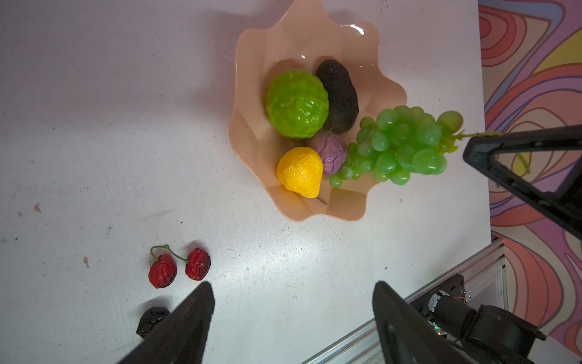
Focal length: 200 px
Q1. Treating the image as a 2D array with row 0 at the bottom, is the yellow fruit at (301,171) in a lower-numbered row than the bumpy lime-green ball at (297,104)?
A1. yes

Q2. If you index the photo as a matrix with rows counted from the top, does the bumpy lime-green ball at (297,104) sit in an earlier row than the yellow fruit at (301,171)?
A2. yes

